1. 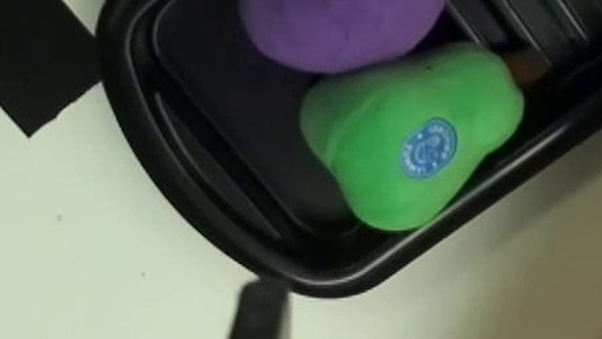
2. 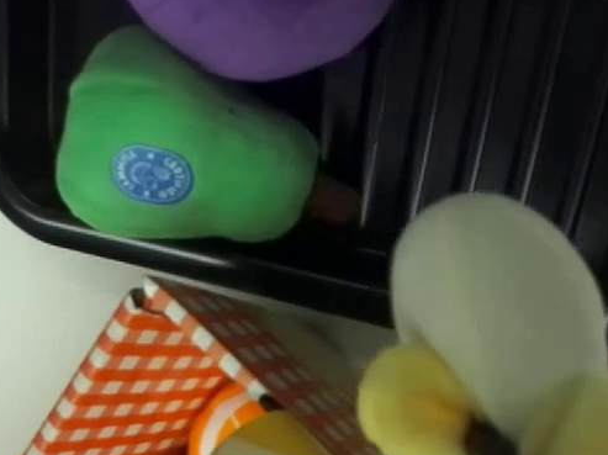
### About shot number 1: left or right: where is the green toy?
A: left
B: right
B

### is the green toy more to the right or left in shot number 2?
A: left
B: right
A

